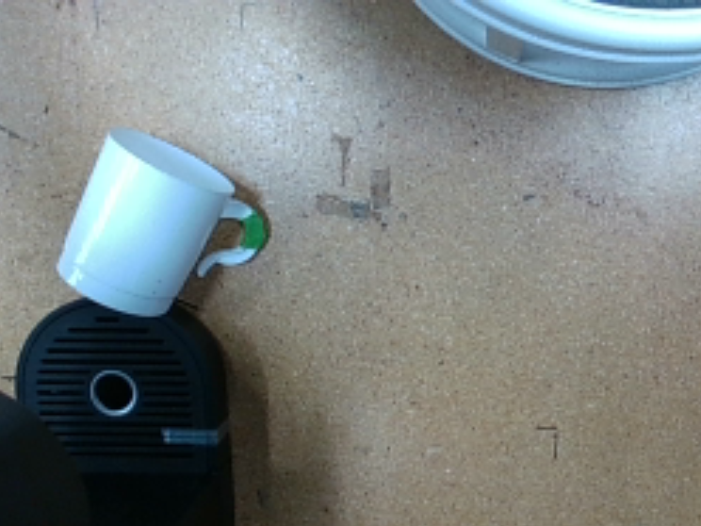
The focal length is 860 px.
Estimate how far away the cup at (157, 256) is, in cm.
49.8
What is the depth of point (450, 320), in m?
0.535
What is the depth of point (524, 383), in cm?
54.3
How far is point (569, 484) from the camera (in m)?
0.557
